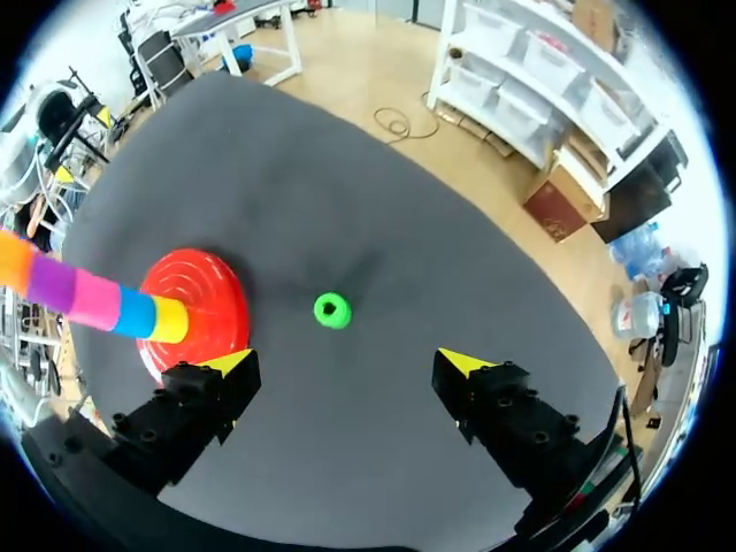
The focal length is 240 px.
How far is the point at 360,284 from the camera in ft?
0.778

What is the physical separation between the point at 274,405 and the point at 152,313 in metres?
0.150

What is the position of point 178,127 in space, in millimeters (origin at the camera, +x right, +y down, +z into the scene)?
(-356, -288, 333)

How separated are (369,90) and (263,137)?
149.9 cm

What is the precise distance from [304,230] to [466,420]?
0.230 m

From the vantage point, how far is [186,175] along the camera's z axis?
293 mm

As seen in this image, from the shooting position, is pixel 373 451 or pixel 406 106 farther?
pixel 406 106

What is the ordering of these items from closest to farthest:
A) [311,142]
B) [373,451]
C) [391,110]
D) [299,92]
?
[373,451]
[311,142]
[391,110]
[299,92]

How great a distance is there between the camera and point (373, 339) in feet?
0.731

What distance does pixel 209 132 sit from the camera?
1.033ft

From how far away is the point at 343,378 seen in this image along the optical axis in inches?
8.44

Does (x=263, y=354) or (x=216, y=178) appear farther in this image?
(x=216, y=178)

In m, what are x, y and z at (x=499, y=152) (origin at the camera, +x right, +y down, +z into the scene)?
(0.883, -0.709, 1.162)

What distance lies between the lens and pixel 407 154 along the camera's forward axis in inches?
46.43

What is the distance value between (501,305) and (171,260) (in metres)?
0.375

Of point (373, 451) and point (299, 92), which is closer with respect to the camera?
point (373, 451)

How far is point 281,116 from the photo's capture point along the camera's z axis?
309 mm

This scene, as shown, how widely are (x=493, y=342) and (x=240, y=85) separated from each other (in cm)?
60.1

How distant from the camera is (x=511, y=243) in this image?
0.239m

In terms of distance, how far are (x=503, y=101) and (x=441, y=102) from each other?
17.28 inches

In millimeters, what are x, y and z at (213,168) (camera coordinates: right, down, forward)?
(-206, -147, 290)

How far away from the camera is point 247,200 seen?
10.65 inches

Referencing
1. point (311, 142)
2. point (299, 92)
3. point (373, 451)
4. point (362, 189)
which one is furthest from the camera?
point (299, 92)
